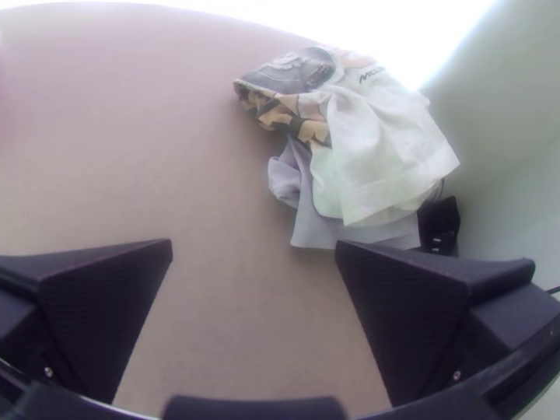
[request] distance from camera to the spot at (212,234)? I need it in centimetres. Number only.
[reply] 26.8
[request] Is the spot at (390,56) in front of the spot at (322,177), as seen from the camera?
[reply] no
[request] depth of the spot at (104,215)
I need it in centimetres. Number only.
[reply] 23.3
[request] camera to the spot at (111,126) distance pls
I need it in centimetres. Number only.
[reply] 26.5
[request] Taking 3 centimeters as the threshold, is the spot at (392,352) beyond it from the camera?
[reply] yes
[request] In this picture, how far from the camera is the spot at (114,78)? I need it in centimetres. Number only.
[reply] 28.7
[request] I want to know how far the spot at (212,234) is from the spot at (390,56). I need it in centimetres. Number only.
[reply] 74.1
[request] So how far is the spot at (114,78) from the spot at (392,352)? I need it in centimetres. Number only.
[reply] 41.0
